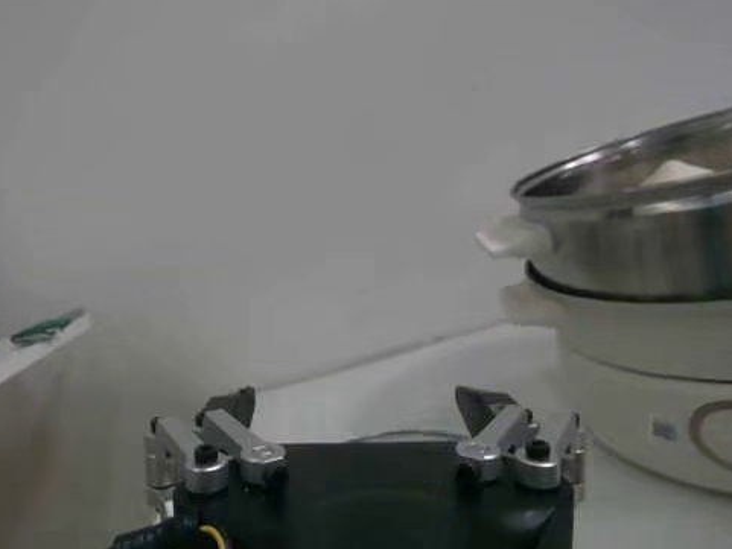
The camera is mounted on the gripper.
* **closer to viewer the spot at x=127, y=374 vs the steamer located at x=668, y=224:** steamer located at x=668, y=224
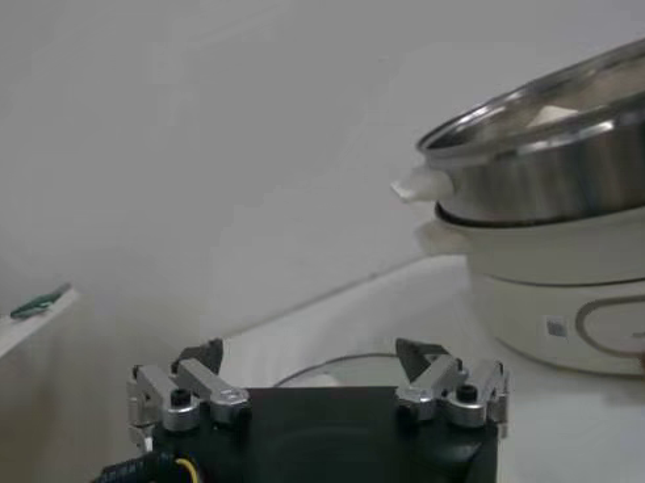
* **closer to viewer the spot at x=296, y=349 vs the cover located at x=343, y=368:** cover located at x=343, y=368
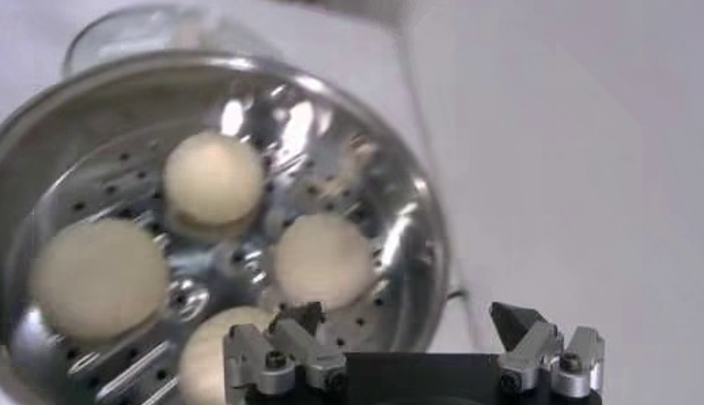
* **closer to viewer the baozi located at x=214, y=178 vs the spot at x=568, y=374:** spot at x=568, y=374
